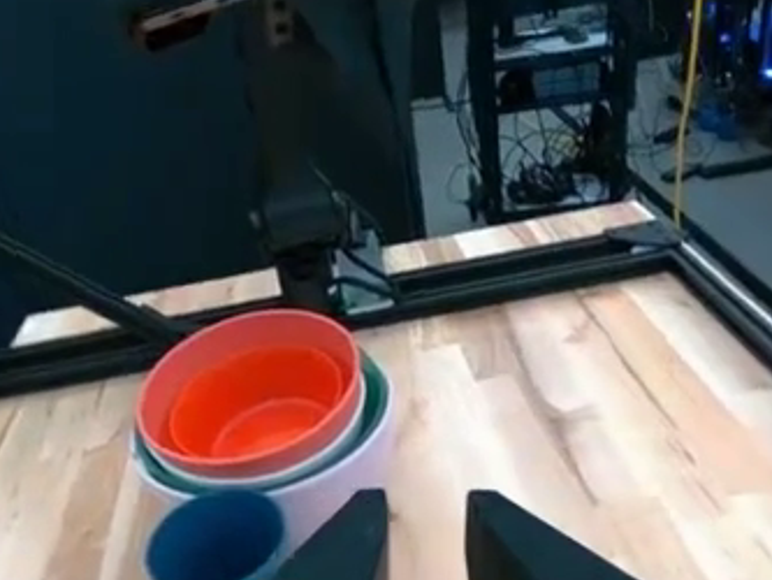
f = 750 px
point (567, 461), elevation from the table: 0 centimeters.
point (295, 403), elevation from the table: 7 centimeters.
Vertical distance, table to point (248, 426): 6 centimeters.
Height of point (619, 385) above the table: 0 centimeters.
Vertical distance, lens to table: 39 centimeters.
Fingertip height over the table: 31 centimeters.
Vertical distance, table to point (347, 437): 10 centimeters.
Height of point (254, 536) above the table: 8 centimeters.
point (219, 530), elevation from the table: 9 centimeters.
